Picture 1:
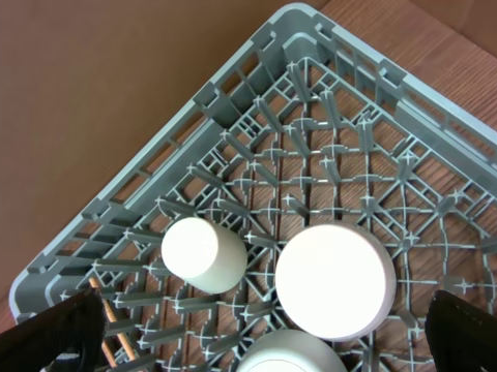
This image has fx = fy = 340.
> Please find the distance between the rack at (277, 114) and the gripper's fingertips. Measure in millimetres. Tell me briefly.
roughly 363 mm
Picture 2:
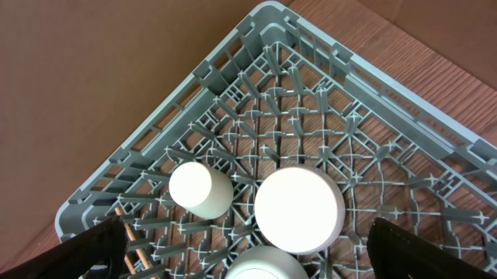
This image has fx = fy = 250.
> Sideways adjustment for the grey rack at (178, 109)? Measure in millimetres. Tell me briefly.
Best guess: 112 mm left.
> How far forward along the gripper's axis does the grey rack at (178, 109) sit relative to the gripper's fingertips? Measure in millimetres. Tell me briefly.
About 322 mm, forward only.
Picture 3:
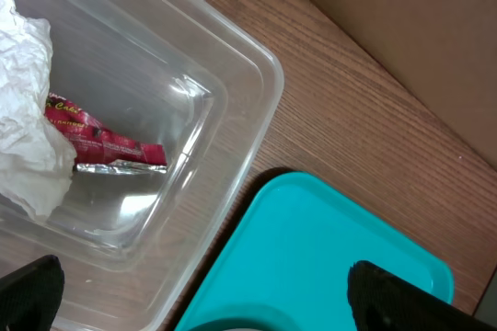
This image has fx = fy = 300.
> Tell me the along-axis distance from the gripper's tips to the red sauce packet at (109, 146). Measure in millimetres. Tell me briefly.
132 mm from the fingertips.
